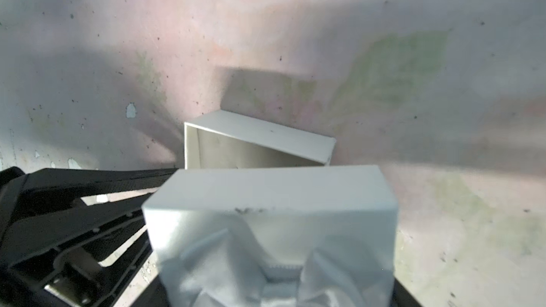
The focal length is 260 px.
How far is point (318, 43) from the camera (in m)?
0.13
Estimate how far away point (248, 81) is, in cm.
14.5
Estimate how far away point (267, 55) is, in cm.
13.7
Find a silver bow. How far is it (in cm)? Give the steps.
Position in the image: (323, 297)
Opposite edges: (161, 279), (388, 299)
Apparent size = √((388 - 161)² + (299 - 279)²) = 228 px
Actual size ≈ 6.5 cm
Depth = focal length × actual size / apparent size = 260 × 6.5 / 228 = 7.4 cm
